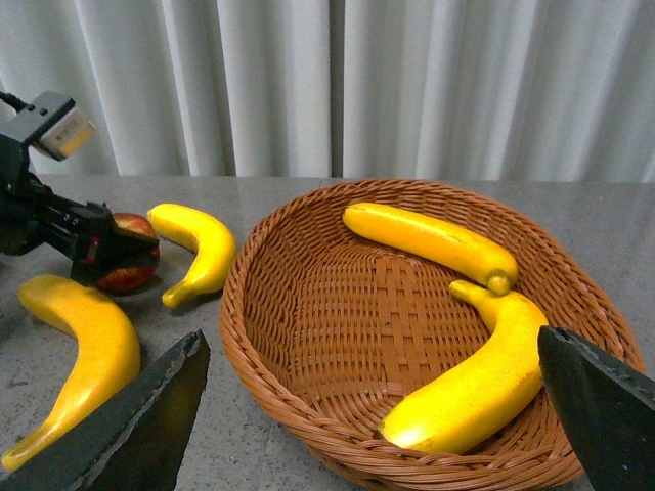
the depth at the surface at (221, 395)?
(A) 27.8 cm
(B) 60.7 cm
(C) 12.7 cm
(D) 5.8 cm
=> (A)
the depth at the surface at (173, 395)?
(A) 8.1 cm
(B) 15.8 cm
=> (A)
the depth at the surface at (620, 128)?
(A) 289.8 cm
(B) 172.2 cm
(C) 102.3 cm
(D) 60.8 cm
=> (D)
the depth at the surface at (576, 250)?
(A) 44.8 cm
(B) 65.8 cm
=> (A)
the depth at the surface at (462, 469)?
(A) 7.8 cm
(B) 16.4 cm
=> (B)
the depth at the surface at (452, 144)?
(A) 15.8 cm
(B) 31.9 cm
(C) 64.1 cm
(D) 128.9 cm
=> (C)
